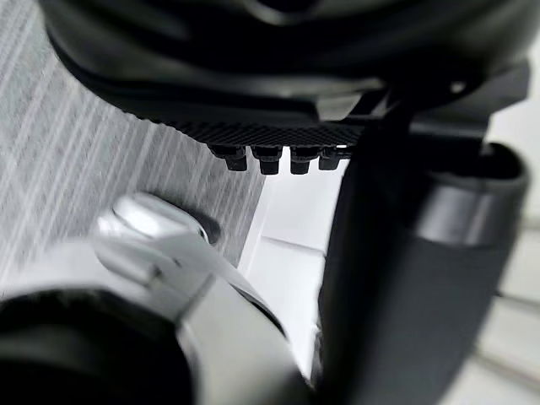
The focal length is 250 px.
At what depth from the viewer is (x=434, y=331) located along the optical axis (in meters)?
0.050

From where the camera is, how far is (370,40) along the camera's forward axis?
4.1cm

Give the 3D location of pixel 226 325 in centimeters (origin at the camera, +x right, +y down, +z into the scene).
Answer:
(-2.8, 5.6, 12.8)

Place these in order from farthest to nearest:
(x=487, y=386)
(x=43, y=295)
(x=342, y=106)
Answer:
(x=487, y=386), (x=43, y=295), (x=342, y=106)

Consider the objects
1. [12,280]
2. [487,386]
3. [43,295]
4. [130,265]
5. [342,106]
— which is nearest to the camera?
[342,106]

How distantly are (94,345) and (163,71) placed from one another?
0.239ft

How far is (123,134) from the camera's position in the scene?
0.524m

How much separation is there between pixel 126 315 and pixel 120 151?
21.67 inches

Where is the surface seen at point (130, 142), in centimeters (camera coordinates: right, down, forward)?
(-31.7, -15.3, 53.0)

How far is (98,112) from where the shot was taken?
50.4cm

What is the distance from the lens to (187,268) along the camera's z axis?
12.5 cm

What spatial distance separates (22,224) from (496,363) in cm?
67.6

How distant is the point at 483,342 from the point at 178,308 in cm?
16.3

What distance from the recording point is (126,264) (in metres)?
0.108

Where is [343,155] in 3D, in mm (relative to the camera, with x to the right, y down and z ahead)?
(23, -22, 93)

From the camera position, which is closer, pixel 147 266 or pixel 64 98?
pixel 147 266

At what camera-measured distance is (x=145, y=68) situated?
0.151 ft

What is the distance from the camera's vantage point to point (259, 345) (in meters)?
0.125

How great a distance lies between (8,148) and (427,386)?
67.4cm

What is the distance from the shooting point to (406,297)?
0.153ft

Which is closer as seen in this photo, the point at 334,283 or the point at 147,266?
the point at 334,283

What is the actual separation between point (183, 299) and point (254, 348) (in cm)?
4.6

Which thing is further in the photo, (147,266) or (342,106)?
(147,266)
